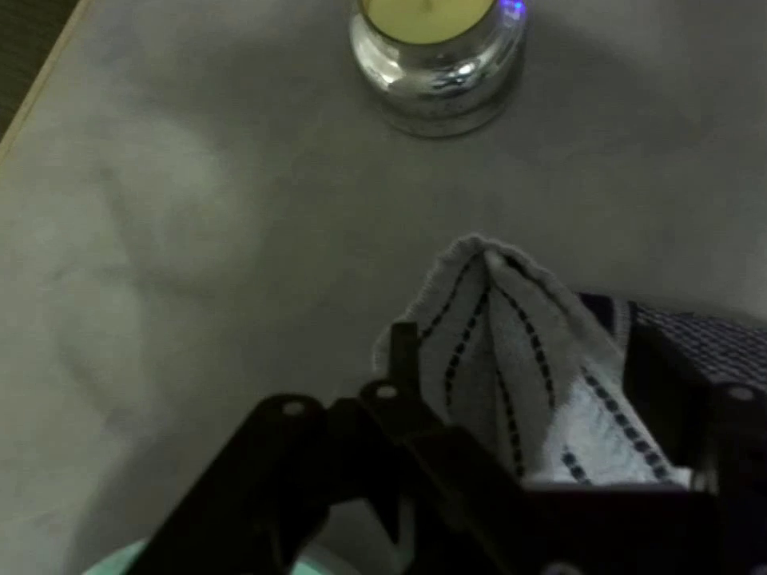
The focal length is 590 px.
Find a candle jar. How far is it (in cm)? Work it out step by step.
Location: (442, 82)
Edges: (359, 68), (520, 68)
Apparent size = 520 - 359 = 161 px
Real size ≈ 7.2 cm
Distance from the camera = focal length * real size / apparent size = 590 * 7.2 / 161 = 26.4 cm
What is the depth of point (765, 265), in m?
0.258
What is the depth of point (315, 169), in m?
0.299
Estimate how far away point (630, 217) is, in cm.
27.1
